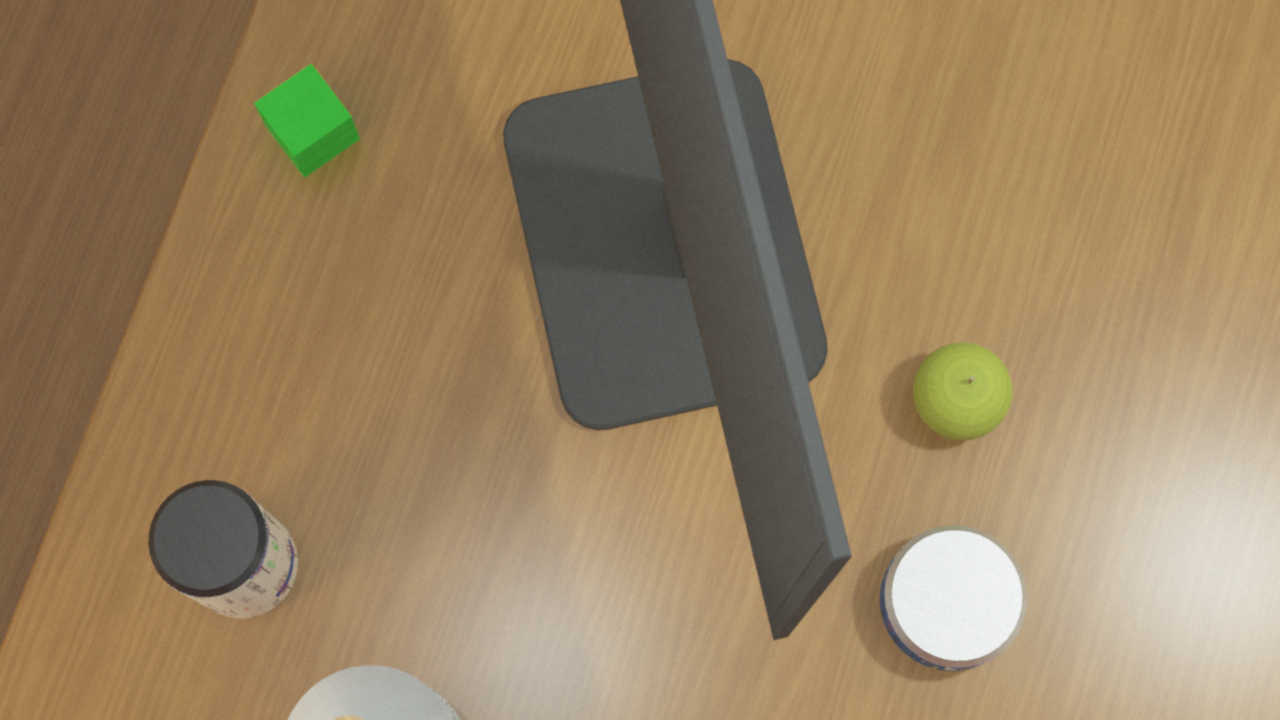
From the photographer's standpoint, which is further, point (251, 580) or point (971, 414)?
point (971, 414)

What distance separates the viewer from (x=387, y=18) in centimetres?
136.8

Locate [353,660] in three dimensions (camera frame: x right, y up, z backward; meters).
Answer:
(-0.173, -0.182, -1.277)

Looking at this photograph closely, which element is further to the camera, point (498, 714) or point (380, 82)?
point (380, 82)

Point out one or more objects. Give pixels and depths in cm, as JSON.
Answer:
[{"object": "cube", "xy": [307, 120], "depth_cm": 130.7}]

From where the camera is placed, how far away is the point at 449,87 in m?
1.358

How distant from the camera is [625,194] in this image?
1333 mm

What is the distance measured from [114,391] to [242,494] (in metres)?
0.180

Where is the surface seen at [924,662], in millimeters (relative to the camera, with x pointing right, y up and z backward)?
(170, -181, -1261)

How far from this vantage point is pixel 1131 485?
130.3 centimetres

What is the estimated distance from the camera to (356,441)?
1307mm

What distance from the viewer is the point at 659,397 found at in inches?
51.33

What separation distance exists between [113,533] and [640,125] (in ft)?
1.362

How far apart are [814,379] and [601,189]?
18.0 centimetres

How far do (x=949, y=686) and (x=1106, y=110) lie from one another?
0.384 metres

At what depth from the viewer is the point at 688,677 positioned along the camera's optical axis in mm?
1276

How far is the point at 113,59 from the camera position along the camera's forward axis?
6.133 ft

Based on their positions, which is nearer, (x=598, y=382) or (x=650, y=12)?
(x=650, y=12)
